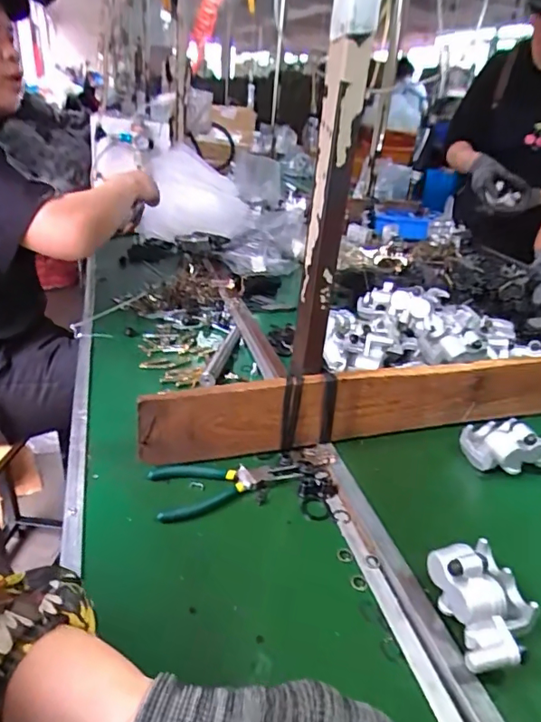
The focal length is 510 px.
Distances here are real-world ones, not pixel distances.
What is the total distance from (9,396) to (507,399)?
787 millimetres

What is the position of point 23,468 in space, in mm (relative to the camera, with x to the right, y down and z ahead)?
(-784, 341, 1621)

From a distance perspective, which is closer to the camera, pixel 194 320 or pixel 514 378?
pixel 514 378

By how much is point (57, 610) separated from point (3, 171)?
0.65 metres

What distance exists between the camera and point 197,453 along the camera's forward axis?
1.880 feet

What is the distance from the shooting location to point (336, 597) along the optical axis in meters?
0.46

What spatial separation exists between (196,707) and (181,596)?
0.23 metres

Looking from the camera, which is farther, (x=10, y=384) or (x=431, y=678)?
(x=10, y=384)

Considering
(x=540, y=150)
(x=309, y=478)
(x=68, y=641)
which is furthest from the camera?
(x=540, y=150)

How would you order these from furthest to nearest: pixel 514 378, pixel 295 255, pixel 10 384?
pixel 295 255 > pixel 10 384 > pixel 514 378

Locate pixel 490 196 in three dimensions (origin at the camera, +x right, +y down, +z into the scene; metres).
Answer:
(0.611, -0.456, 1.414)

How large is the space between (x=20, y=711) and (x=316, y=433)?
42.7 centimetres

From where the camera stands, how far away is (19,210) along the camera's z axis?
0.72 m

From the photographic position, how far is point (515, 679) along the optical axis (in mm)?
396

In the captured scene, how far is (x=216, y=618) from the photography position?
42.8 centimetres

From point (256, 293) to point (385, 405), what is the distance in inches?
18.94

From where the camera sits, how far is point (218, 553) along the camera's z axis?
0.48 m

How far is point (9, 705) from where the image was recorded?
240 millimetres

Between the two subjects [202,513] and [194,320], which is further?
[194,320]

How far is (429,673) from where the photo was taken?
1.317 feet

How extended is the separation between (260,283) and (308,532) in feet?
2.08

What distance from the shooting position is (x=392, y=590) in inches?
18.14

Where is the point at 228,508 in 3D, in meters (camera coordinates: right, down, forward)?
(-0.044, 0.154, 0.531)
